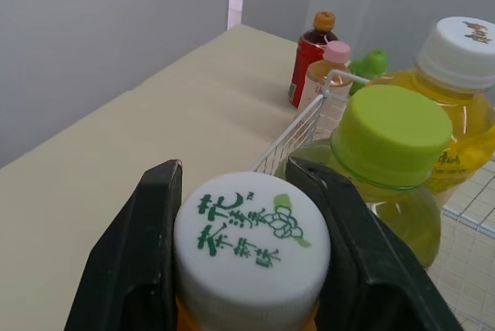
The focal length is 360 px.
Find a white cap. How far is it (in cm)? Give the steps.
Location: (252, 240)
Edge pixels: (177, 261), (328, 261)
Apparent size = 328 - 177 = 151 px
True size ≈ 2.8 cm
Depth = focal length × true size / apparent size = 360 × 2.8 / 151 = 6.7 cm
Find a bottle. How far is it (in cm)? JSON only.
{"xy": [313, 43], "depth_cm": 51.7}
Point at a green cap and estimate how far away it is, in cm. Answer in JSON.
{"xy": [392, 135], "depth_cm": 9.4}
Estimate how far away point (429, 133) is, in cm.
9.4
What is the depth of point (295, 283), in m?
0.063
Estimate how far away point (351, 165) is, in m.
0.105
